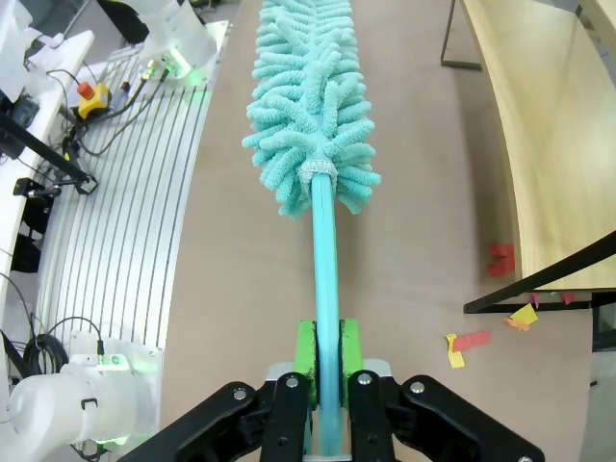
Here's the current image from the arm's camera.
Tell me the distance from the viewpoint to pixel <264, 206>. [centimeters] I'd estimate 48.3 cm.
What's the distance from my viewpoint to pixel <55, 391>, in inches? About 13.4 in from the camera.
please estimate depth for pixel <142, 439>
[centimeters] Around 45.6 cm.
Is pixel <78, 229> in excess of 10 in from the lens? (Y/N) Y
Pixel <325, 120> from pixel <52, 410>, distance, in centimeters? Estimated: 44.3 cm.
